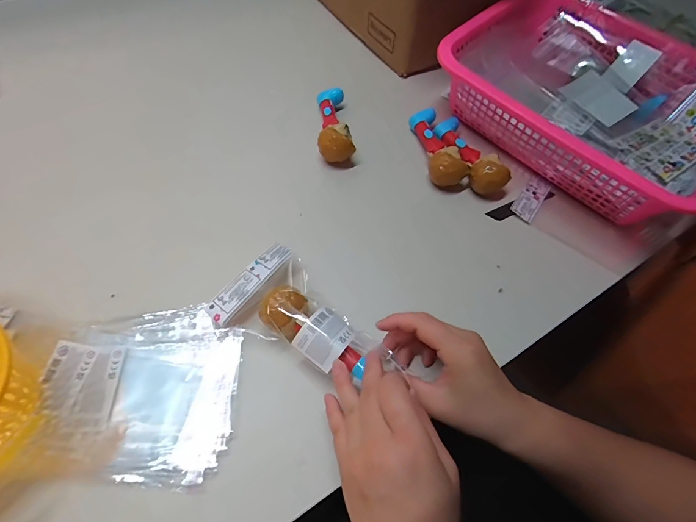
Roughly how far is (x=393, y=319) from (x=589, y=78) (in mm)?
482

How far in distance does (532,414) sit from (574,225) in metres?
0.266

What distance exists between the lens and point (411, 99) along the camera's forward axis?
55.0cm

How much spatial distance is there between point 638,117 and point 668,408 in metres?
0.479

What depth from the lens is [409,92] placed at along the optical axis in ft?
1.805

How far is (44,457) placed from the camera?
28.7 cm

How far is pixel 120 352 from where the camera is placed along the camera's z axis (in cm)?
33.1

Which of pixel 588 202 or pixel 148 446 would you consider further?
pixel 588 202

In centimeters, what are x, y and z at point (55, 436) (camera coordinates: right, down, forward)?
(-24.1, 14.5, 29.4)

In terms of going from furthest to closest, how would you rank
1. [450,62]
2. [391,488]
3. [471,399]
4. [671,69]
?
[671,69]
[450,62]
[471,399]
[391,488]

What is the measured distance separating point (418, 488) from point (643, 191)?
363mm

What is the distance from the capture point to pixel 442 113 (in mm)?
550

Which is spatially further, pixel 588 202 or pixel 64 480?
pixel 588 202

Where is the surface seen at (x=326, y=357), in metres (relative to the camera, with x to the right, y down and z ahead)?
(-0.018, 0.083, 0.307)

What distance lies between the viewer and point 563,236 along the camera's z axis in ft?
1.423

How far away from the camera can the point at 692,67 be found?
46.2 cm

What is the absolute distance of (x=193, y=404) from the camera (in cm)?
31.3

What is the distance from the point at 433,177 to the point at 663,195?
0.754 ft

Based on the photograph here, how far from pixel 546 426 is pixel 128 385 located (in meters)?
0.358

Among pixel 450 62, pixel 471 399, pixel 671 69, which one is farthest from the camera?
pixel 671 69

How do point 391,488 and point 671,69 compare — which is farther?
point 671,69

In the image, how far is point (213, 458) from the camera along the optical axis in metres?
0.294

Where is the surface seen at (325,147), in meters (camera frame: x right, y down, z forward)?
(-0.027, -0.140, 0.441)
